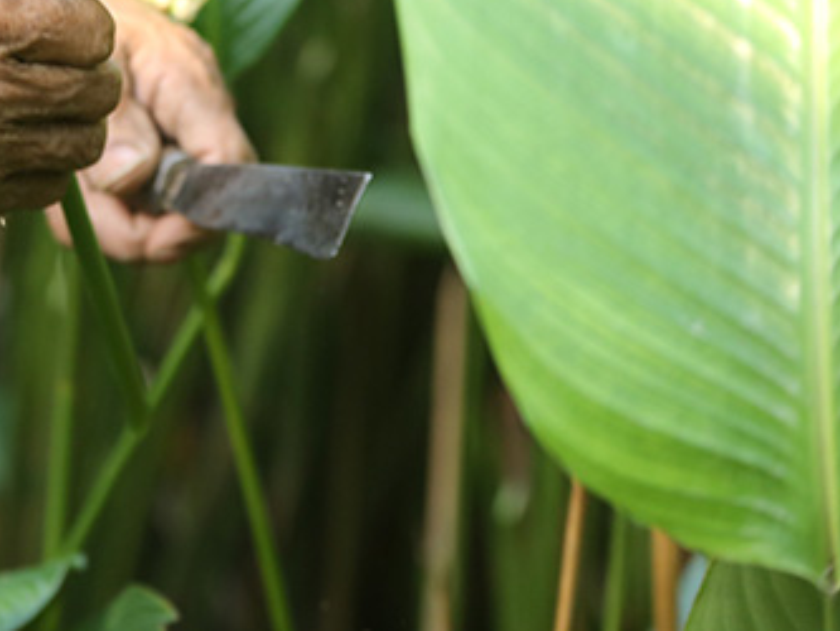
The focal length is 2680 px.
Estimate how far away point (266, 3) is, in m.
1.104
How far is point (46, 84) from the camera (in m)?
0.973
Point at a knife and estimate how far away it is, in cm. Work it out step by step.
Location: (261, 200)
Opposite edges: (152, 182), (351, 213)
Apparent size = sqrt((351 - 152)^2 + (213 - 182)^2) = 201 px
True size: about 7.5 cm
Depth = focal length * true size / apparent size = 2680 * 7.5 / 201 = 100.0 cm
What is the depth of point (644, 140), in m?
0.774
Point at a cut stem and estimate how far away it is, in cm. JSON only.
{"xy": [74, 195], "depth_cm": 93.2}
